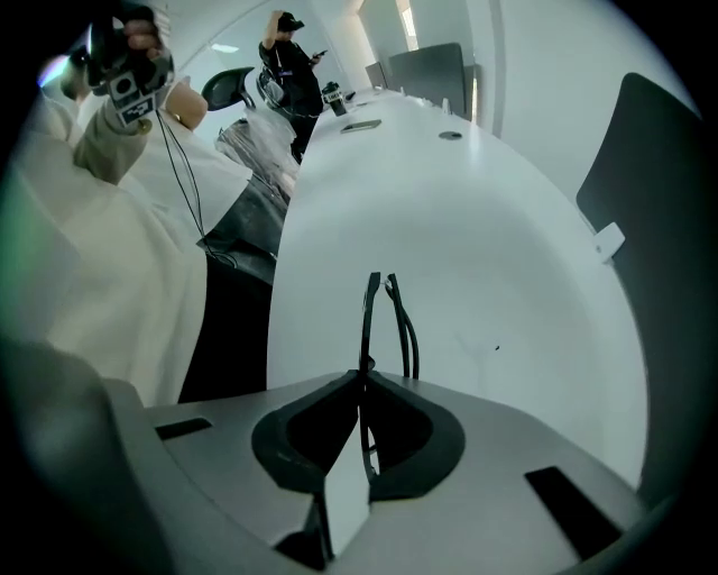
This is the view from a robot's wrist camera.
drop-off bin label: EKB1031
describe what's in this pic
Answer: A fisheye view over a gripper with dark jaws at a long white table, with thin black glasses-like arms between the jaws, a person in pale clothing holding a device on the left, and someone in black with a cap standing farther back.
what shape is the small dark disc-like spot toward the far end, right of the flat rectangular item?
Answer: It looks round, seen as an oval from this angle.
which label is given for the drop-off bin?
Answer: The drop-off bin label is EKB1031.
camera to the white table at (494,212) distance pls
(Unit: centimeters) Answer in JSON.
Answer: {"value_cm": 21.4}
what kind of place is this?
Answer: It looks like an indoor office or meeting room with pale walls.
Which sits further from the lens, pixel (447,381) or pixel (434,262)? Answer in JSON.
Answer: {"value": "pixel (434,262)"}
